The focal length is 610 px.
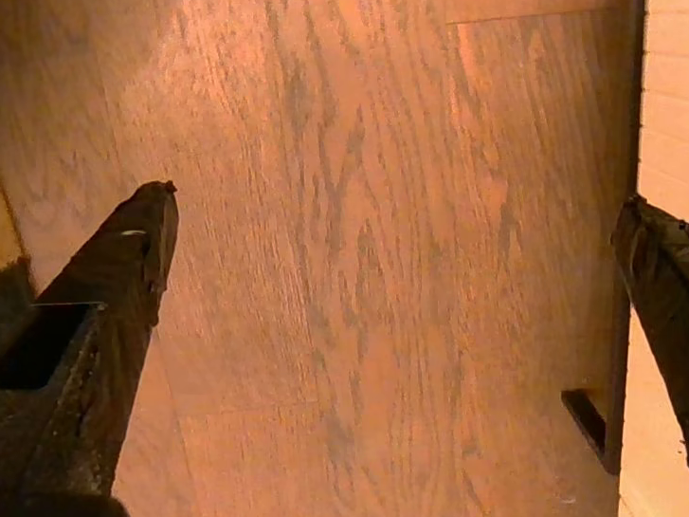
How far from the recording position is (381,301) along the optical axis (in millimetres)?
520

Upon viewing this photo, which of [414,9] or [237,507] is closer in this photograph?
[414,9]

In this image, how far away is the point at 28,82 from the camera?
0.442 m

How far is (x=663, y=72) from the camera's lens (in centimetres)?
32.3

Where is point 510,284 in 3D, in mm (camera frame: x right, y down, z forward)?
(141, 22, 521)

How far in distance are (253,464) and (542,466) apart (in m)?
0.277

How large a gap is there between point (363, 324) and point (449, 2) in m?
0.265

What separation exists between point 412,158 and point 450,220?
2.39 inches

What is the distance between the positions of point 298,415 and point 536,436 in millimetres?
226

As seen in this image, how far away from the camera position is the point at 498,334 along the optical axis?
0.538 m

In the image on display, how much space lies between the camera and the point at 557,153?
48.3cm

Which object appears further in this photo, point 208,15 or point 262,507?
point 262,507

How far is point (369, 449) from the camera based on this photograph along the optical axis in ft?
1.884

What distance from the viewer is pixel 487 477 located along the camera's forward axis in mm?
594

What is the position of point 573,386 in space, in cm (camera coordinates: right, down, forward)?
(21.1, 11.7, 56.3)

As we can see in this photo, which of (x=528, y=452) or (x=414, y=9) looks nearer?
(x=414, y=9)

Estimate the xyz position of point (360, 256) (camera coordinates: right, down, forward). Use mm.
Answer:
(13, -1, 505)

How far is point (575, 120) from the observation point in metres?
0.473

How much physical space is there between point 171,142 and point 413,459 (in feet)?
1.184

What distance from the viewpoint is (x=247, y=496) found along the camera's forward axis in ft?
1.926

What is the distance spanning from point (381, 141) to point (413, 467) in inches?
12.26
